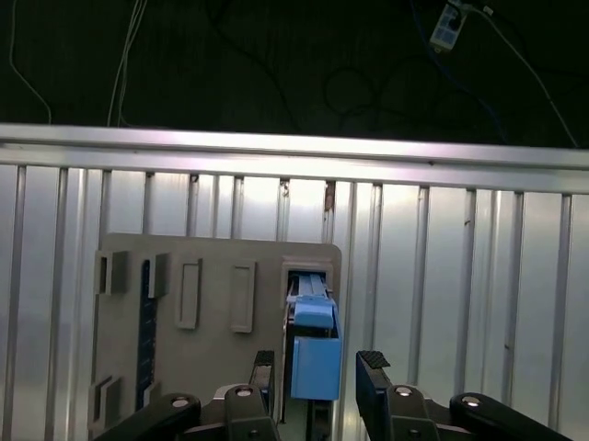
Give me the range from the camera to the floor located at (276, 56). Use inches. 45.0 in
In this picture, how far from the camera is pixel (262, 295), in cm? 30.4 cm
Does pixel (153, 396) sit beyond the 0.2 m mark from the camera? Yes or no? yes
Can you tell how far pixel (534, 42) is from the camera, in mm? 1109 mm
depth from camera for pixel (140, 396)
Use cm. 28.8 cm
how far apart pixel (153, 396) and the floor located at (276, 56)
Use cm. 108.5 cm
